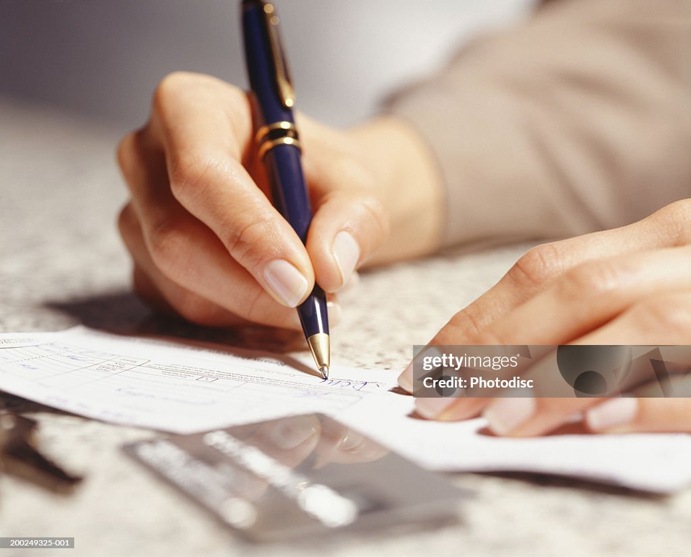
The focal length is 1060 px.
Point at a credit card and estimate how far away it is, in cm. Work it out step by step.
Location: (297, 477)
Opposite edges: (123, 447), (463, 497)
Apparent size = √((463 - 123)² + (497 - 447)²) = 344 px
Real size ≈ 8.8 cm
Depth = focal length · real size / apparent size = 1060 · 8.8 / 344 = 27.1 cm
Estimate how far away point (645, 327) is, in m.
0.305
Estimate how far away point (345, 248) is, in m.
0.369
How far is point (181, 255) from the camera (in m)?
0.393
